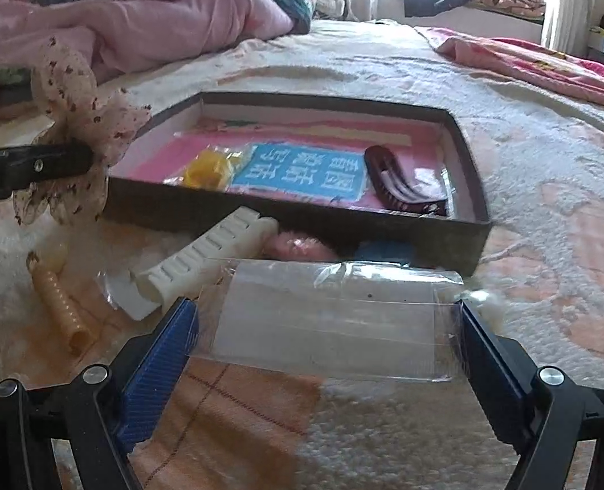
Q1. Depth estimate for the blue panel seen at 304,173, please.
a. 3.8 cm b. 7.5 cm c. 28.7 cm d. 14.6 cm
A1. c

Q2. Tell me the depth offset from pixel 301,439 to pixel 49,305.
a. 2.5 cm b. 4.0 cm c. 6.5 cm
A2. b

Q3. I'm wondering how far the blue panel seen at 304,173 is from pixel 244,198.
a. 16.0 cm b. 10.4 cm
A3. b

